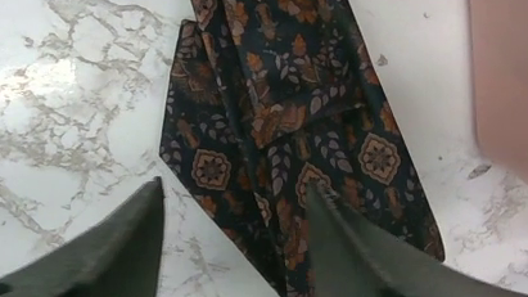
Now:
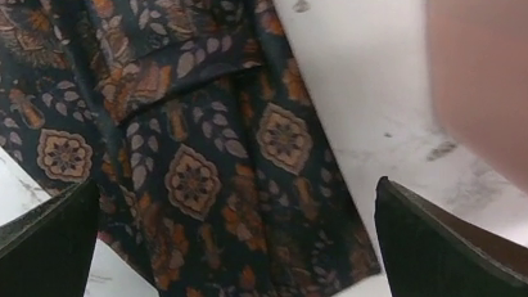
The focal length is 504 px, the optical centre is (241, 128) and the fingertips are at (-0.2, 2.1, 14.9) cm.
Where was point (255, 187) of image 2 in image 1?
[357, 194]
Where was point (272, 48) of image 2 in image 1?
[372, 93]
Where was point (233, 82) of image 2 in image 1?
[342, 118]
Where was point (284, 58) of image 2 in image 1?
[380, 101]
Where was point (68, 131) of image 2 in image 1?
[215, 151]
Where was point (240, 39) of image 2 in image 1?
[351, 87]
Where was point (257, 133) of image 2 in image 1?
[359, 154]
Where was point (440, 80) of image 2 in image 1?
[480, 116]
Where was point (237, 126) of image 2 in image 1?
[344, 149]
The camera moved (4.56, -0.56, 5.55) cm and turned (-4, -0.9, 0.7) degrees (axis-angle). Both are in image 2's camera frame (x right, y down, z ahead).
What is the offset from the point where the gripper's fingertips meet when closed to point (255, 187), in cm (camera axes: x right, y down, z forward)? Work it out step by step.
Match in image 1: (357, 194)
Lens distortion: small
Without the rotation = (357, 194) rotated by (4, 0.9, -0.7) degrees = (365, 157)
Shift in x = 365 - 255 = 110 px
Pixels from centre = 365 - 241 = 124 px
Depth = (focal length * move right - pixels from centre * move ahead) / shift = (504 * 4.56 - 124 * 5.55) / 110 = (2298.24 - 688.2) / 110 = 1610.04 / 110 = 14.6 cm
Right of the camera = (x - centre x) * depth / focal length = (255 - 241) * 14.6 / 504 = 0.4 cm
Down from the camera = (y - centre y) * depth / focal length = (187 - 128) * 14.6 / 504 = 1.7 cm
From the fingertips = (right, down, depth) - fingertips = (0.4, 1.7, 14.6) - (-0.2, 2.1, 14.9) = (0.6, -0.4, -0.3) cm
Would closing now pinch that exact spot? yes
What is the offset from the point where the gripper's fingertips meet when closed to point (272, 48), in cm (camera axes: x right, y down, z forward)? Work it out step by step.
Match in image 1: (372, 93)
Lens distortion: small
Without the rotation = (372, 93) rotated by (4, 0.9, -0.7) degrees = (381, 56)
Shift in x = 381 - 272 = 109 px
Pixels from centre = 381 - 241 = 140 px
Depth = (focal length * move right - pixels from centre * move ahead) / shift = (504 * 4.56 - 140 * 5.55) / 109 = (2298.24 - 777) / 109 = 1521.24 / 109 = 14.0 cm
Right of the camera = (x - centre x) * depth / focal length = (272 - 241) * 14.0 / 504 = 0.9 cm
Down from the camera = (y - centre y) * depth / focal length = (48 - 128) * 14.0 / 504 = -2.2 cm
From the fingertips = (right, down, depth) - fingertips = (0.9, -2.2, 14.0) - (-0.2, 2.1, 14.9) = (1.1, -4.3, -0.9) cm
Would closing now pinch that exact spot? no
